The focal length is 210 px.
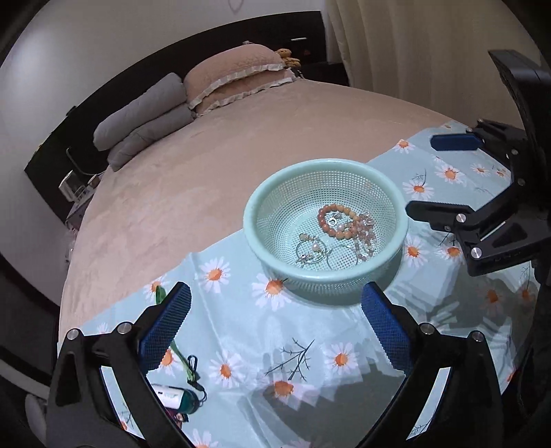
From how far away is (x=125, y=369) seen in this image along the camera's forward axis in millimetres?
42

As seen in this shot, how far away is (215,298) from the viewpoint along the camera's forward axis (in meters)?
0.285

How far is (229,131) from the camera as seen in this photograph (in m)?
0.730

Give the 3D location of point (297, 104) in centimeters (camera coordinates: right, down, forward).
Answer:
(9.0, -48.1, 75.9)

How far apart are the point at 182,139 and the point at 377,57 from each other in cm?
134.7

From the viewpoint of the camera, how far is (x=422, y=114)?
1.762ft

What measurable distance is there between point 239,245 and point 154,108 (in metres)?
1.098

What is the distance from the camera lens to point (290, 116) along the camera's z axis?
0.676m

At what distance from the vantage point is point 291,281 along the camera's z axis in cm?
27.8

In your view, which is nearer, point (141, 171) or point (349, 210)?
point (349, 210)

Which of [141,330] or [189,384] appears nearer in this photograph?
[141,330]

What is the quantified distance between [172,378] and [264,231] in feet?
0.850

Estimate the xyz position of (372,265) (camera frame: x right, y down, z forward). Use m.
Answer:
(0.094, 0.040, 0.188)

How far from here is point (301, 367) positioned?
0.663 feet

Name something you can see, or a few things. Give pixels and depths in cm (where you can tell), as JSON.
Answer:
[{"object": "daisy cloth", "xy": [310, 351], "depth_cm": 21.2}, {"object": "pinkish bead strand", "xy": [365, 237]}, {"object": "orange bead bracelet", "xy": [332, 220]}, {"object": "mint green mesh basket", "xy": [262, 210]}]

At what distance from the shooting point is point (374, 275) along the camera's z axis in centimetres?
25.6

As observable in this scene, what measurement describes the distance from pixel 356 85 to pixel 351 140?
4.195ft

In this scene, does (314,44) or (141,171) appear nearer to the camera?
(141,171)
